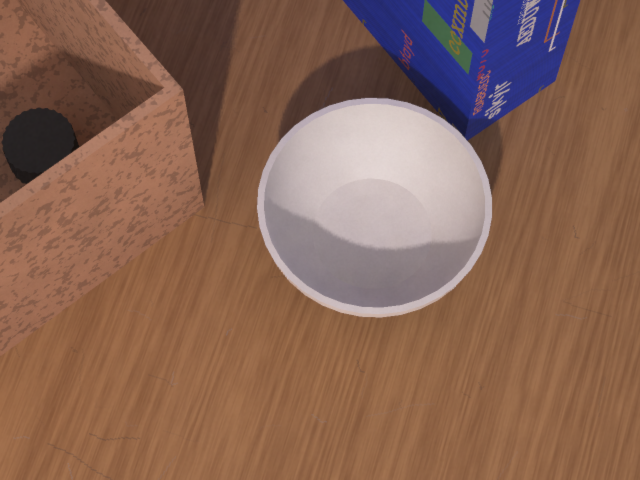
Prompt: Depth estimate for the bowl @ [374, 207], please. Answer in centimetres. Use a full sentence.
Response: The distance from the camera to the bowl @ [374, 207] comes out to 71.0 centimetres.

Prompt: Where along the depth axis is the cap @ [37, 142], counting from the camera, in centimetres? Use a full sentence.
Response: Looking through the camera, the cap @ [37, 142] is about 70.4 centimetres away.

Prompt: does the point at [314, 378] sit further than 100 centimetres away from the lens
Reply YES or NO.
Response: NO.

Prompt: What depth would a depth sensor at the camera report for the point at [406, 44], in centimetres? Use a full sentence.
Response: In this image, the depth of the point at [406, 44] is roughly 71.4 centimetres.

Prompt: What is the direct line distance between the bowl @ [374, 207] and the cap @ [37, 142], in centimetres? Use a full sentence.
Response: The Euclidean distance from the bowl @ [374, 207] to the cap @ [37, 142] measures 16.0 centimetres.

